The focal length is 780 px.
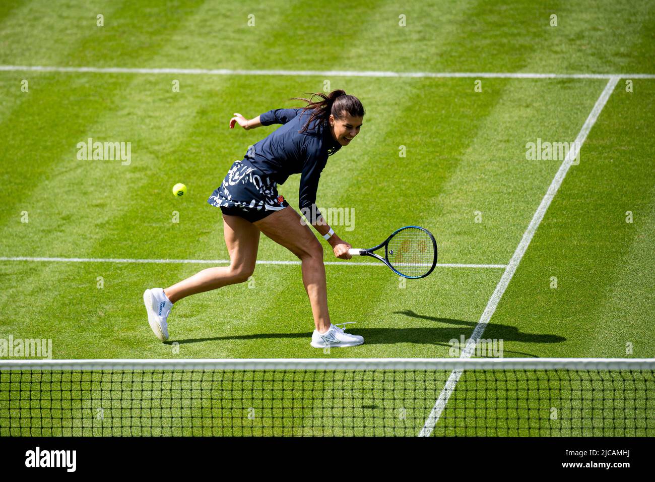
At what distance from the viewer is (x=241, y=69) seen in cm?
1378

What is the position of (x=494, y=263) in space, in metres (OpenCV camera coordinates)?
(1.99, 0.27, 9.27)

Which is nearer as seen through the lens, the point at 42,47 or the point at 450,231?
the point at 450,231

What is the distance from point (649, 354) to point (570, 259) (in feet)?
6.66

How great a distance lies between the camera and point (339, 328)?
7953mm

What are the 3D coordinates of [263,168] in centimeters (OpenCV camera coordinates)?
(-60, -69, 733)

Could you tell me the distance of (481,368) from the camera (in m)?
5.76

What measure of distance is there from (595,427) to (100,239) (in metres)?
6.46

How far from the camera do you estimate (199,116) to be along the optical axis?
12.6 meters

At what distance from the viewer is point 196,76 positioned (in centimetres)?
1357

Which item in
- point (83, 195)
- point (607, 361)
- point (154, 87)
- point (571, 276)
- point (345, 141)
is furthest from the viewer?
point (154, 87)

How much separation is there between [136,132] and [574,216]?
22.0 ft

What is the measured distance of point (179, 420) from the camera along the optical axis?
21.5 ft

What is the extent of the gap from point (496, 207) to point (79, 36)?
884 cm

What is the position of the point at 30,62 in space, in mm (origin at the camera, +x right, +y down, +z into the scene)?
(-5372, -3231, 14078)

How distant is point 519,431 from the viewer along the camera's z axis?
632 cm

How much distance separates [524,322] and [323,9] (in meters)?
9.16

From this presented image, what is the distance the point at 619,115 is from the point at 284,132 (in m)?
7.04

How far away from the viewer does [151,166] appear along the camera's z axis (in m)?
11.5

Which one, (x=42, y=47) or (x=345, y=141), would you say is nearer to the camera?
(x=345, y=141)

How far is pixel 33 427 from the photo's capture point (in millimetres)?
6527

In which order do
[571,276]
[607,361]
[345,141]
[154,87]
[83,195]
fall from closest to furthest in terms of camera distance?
[607,361], [345,141], [571,276], [83,195], [154,87]

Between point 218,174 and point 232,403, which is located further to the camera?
point 218,174
